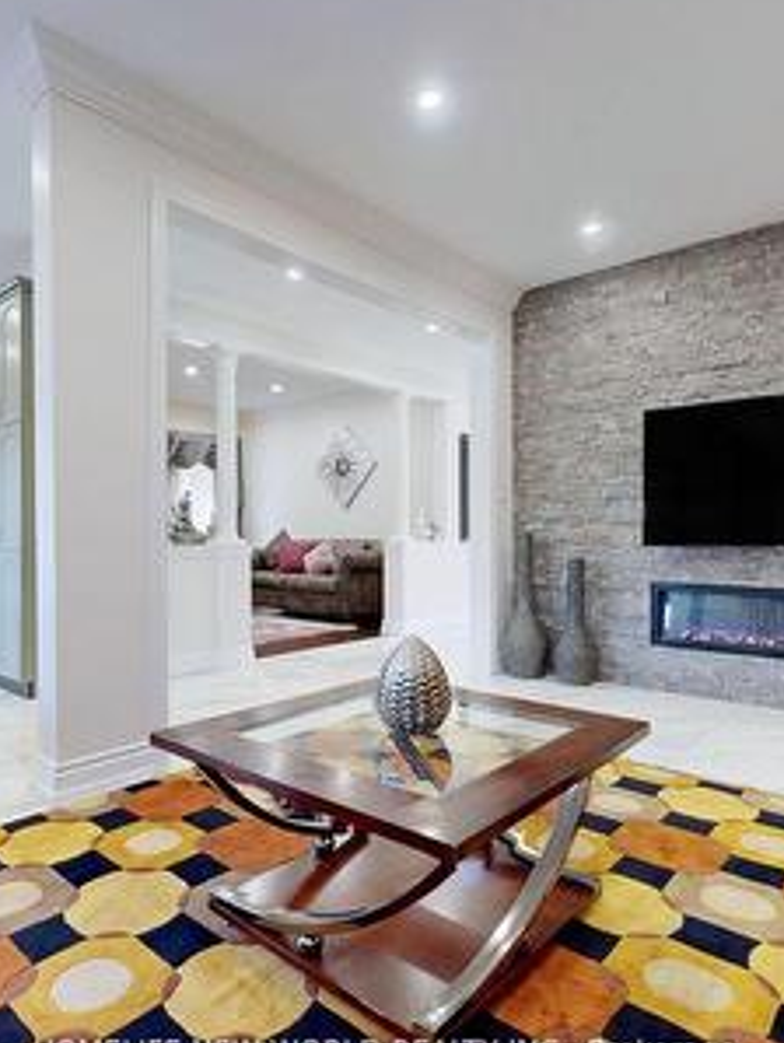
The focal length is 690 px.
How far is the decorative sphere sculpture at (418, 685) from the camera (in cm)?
173.2
